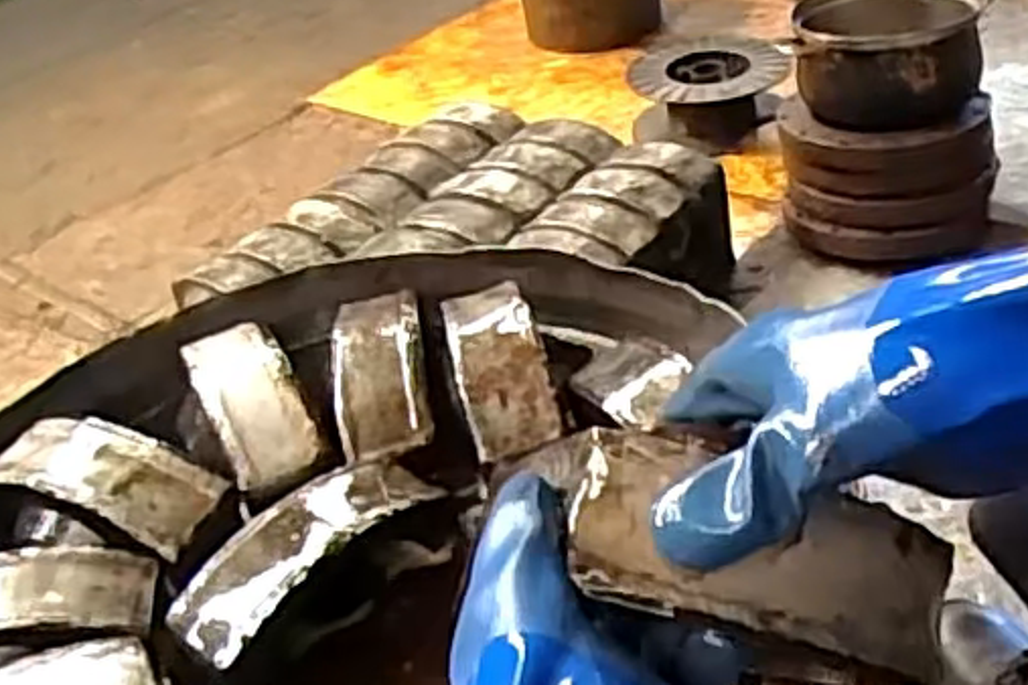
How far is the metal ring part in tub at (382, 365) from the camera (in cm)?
79.3
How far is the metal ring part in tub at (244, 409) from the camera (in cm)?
78.7
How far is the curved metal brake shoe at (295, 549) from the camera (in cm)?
66.6
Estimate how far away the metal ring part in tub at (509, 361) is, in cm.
77.8
